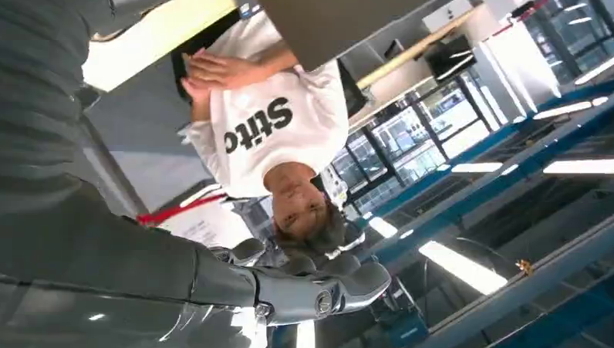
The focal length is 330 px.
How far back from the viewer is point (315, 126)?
91.6 centimetres

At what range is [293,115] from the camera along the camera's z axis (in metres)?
0.91

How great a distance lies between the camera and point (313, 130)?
3.010 ft

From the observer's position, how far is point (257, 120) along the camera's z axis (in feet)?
3.04

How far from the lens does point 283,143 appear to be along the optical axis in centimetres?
92.1

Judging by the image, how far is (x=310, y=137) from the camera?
92.0 centimetres
